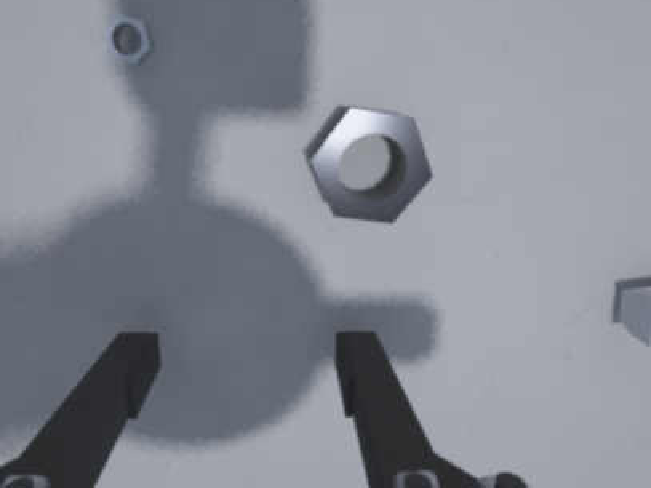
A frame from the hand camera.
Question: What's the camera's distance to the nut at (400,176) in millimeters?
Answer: 116 millimeters

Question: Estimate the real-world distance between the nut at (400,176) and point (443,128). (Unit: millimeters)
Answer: 20 millimeters

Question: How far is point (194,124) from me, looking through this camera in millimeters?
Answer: 117 millimeters

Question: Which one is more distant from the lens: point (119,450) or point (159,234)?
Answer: point (119,450)

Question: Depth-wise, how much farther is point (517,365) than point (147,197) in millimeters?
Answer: 26 millimeters

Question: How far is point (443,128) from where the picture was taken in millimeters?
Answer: 123 millimeters

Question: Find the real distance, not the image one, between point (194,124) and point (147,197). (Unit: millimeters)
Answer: 24 millimeters

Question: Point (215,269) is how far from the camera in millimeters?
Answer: 130 millimeters

